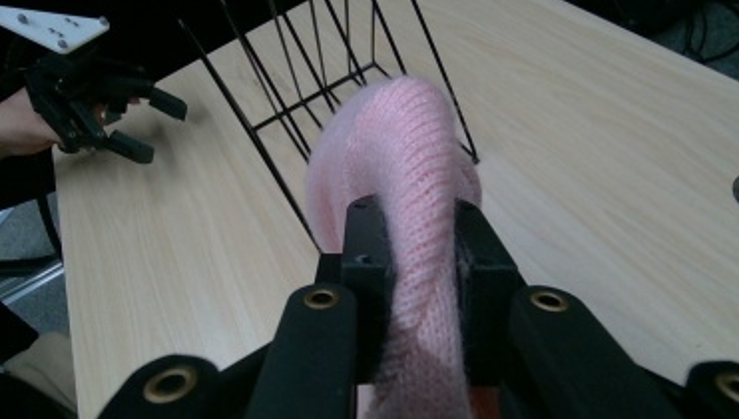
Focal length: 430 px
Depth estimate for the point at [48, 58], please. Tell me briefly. The distance between the lens and the point at [48, 58] is 0.386 m.
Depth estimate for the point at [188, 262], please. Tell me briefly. The distance between the lens and the point at [188, 262] is 0.393 m.
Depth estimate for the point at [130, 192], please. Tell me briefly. The distance between the lens and the point at [130, 192] is 0.464 m.
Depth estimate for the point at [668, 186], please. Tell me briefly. The distance between the lens and the point at [668, 186] is 0.335 m.
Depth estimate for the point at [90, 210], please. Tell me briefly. The distance between the lens and the point at [90, 210] is 0.461 m.
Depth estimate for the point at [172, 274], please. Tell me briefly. The distance between the lens and the point at [172, 274] is 0.390 m.
